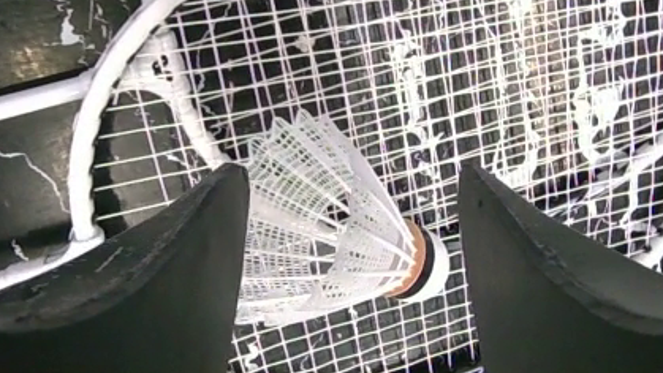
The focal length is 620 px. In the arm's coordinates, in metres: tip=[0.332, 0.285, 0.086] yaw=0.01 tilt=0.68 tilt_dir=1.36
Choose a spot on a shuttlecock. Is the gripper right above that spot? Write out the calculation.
Shuttlecock: pixel (371, 250)
Spot straight below the gripper: (316, 117)
Error right in the image ≈ 0.012 m
Error up in the image ≈ -0.034 m
Image right, in the arm's axes = (cos(yaw), sin(yaw)) = (cos(0.01), sin(0.01)) = (1.000, 0.010)
Image up, in the arm's axes = (-sin(yaw), cos(yaw)) = (-0.010, 1.000)
Move = error right · image right + error up · image up = 0.012 · (1.000, 0.010) + (-0.034) · (-0.010, 1.000) = (0.012, -0.034) m
Target = tip + move = (0.332, 0.285) + (0.012, -0.034) = (0.344, 0.251) m
Length of the move = √(0.012² + (-0.034)²) = 0.036 m
Lined up (within 0.02 m)? 0.036 ≥ 0.02, so no
